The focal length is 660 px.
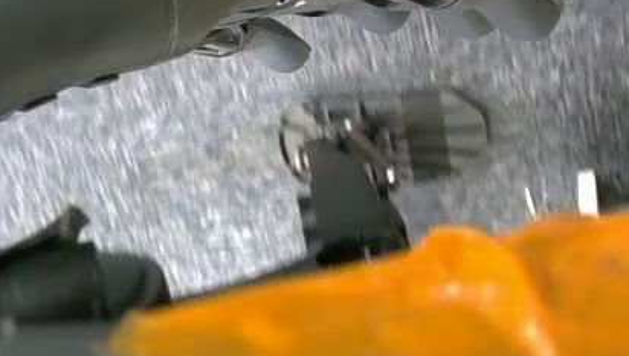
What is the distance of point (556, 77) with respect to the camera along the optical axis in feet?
2.13

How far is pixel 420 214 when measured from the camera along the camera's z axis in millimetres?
765

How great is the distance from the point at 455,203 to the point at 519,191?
0.07m

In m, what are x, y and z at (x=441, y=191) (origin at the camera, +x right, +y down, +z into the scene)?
(0.147, 0.016, 0.743)

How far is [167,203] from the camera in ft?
3.01

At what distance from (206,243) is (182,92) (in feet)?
0.69

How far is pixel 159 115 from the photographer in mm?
869

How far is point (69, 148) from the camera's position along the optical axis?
95.4cm

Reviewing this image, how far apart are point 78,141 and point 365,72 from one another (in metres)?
0.44

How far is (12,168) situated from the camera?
3.316ft

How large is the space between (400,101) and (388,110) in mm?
17

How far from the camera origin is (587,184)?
0.64 metres

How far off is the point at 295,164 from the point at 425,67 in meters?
0.20

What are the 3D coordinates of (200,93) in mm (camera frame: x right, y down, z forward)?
(-137, -103, 831)

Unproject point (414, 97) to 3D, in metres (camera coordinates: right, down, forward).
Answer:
(0.110, -0.088, 0.712)

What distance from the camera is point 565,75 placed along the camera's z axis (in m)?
0.65

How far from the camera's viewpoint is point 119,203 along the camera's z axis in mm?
953

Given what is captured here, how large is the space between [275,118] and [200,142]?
0.12 metres
